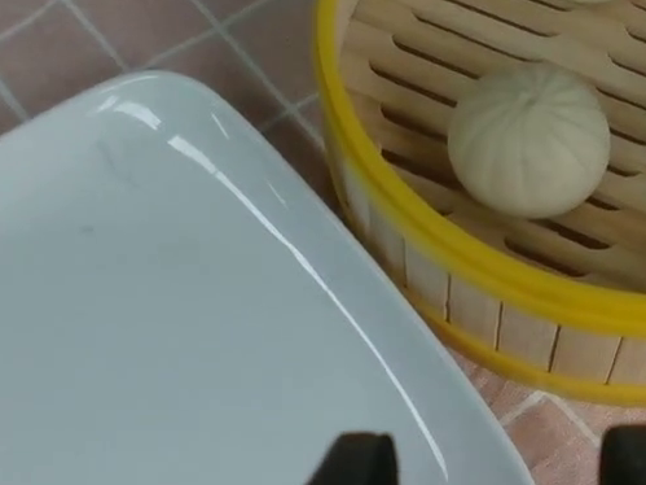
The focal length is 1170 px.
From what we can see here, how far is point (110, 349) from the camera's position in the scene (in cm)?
40.5

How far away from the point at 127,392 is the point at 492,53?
0.17m

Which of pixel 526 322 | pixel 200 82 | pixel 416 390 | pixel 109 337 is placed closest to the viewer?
pixel 526 322

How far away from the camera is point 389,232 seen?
1.211 feet

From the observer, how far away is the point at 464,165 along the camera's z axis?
14.58 inches

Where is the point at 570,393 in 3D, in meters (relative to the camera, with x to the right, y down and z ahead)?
(0.081, 0.050, 0.381)

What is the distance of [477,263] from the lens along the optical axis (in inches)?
13.43

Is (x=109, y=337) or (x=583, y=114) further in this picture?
(x=109, y=337)

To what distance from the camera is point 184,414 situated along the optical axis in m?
0.39

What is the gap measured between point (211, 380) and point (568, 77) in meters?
0.15

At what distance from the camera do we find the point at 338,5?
0.40 metres

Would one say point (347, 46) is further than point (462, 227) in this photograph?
Yes

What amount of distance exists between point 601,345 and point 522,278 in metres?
0.03

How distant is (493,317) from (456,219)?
0.130 ft

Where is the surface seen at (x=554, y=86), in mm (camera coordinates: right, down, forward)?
(74, -50, 368)

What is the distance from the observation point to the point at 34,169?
0.43 meters

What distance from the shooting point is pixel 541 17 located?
1.408 ft

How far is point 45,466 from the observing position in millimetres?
387

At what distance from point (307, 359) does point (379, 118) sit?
8.8cm

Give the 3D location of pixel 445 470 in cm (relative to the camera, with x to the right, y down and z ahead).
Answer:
(3.8, 7.1, 36.4)

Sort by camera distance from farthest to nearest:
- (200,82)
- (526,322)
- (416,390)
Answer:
(200,82) > (416,390) > (526,322)

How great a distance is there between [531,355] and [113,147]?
0.17m
